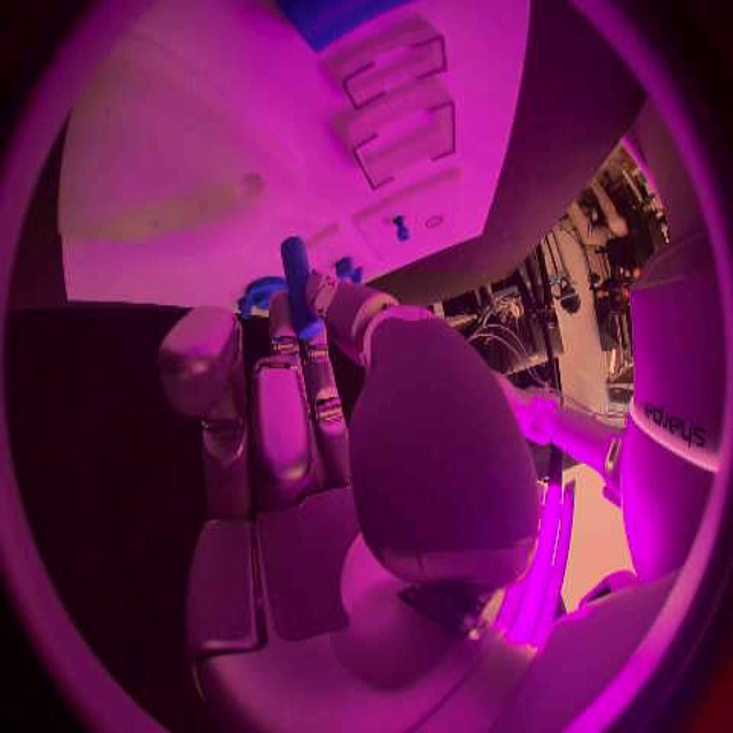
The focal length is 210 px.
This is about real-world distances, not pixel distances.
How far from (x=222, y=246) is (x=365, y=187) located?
0.14 m

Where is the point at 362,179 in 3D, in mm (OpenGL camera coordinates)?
(1, 123, -144)

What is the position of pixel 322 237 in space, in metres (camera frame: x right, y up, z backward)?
(-0.041, 0.109, -0.202)

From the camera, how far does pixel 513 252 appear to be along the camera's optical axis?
14.90 inches

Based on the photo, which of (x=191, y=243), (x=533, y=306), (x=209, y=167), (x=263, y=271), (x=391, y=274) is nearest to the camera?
(x=209, y=167)

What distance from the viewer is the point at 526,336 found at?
3.851ft

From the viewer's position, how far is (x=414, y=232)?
0.764 ft

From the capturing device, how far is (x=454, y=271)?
42.0cm

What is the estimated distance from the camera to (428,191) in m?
0.17

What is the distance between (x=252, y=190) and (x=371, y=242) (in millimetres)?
148

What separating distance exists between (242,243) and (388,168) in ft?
0.47

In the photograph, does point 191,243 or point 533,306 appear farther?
point 533,306

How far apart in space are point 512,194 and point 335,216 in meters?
0.23

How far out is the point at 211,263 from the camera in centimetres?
16.8

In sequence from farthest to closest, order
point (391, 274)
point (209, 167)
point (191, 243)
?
1. point (391, 274)
2. point (191, 243)
3. point (209, 167)

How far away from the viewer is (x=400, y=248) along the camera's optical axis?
26.3cm

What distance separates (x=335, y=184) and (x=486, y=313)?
1.48 meters

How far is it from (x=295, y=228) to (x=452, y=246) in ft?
0.85

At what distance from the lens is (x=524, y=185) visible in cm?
17.1

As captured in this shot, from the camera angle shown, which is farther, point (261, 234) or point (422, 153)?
point (261, 234)

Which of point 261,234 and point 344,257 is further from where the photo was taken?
point 344,257

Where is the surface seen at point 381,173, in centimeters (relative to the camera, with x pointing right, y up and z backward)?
(1.4, 11.1, -12.4)

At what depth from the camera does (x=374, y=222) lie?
0.20 m
